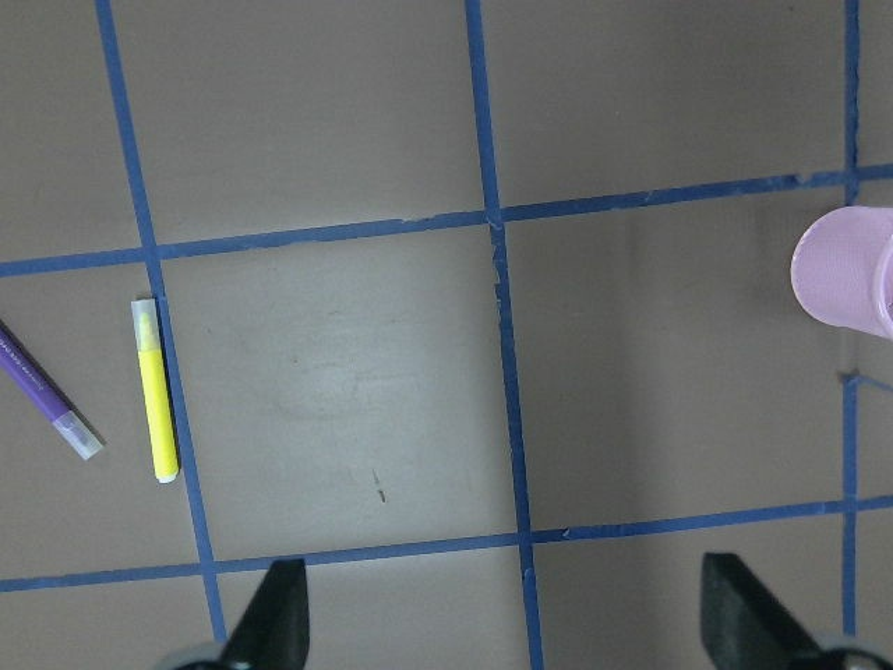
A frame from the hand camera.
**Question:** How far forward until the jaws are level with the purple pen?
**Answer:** Roughly 29.6 cm ahead of the tips.

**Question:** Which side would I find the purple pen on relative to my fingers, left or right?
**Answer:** left

